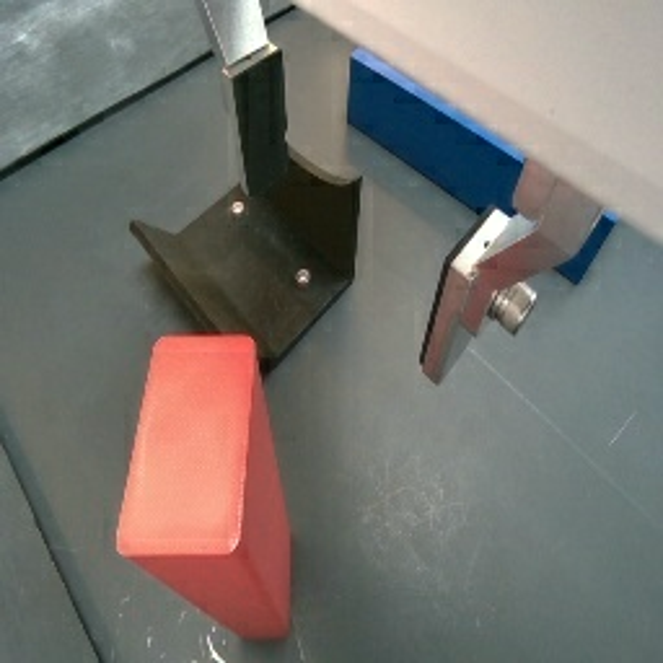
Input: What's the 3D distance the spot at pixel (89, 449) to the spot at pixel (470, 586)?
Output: The Euclidean distance from the spot at pixel (89, 449) to the spot at pixel (470, 586) measures 232 mm.
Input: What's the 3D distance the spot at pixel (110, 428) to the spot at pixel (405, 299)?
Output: The Euclidean distance from the spot at pixel (110, 428) to the spot at pixel (405, 299) measures 210 mm.
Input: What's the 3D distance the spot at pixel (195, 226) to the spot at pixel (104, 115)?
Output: The Euclidean distance from the spot at pixel (195, 226) to the spot at pixel (104, 115) measures 162 mm.
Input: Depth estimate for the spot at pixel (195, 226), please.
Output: The distance between the camera and the spot at pixel (195, 226) comes out to 318 mm.
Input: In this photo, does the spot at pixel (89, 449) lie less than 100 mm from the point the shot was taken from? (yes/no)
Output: No.
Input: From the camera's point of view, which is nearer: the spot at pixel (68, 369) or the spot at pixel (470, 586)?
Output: Measured from the camera, the closer of the spot at pixel (68, 369) and the spot at pixel (470, 586) is the spot at pixel (470, 586).
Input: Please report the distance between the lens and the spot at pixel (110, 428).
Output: The estimated depth of the spot at pixel (110, 428) from the camera is 254 mm.
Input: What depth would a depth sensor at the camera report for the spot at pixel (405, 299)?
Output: In camera coordinates, the spot at pixel (405, 299) has a depth of 298 mm.
